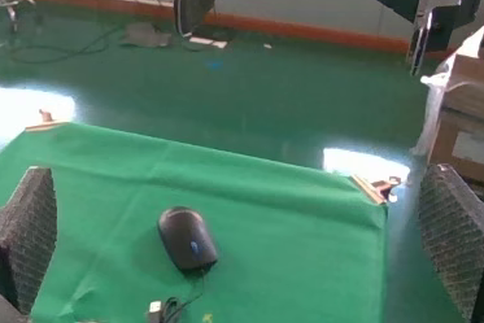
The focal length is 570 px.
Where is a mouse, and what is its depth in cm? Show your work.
Position in the image: (181, 225)
Edge pixels: (173, 208), (200, 270)
Size in pixels = sqrt((200 - 173)**2 + (270 - 208)**2) = 68 px
Real size ~ 8.9 cm
Distance = focal length * real size / size in pixels = 570 * 8.9 / 68 = 74.6 cm
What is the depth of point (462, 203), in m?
0.132
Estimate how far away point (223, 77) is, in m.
3.165
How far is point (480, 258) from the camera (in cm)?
12.1
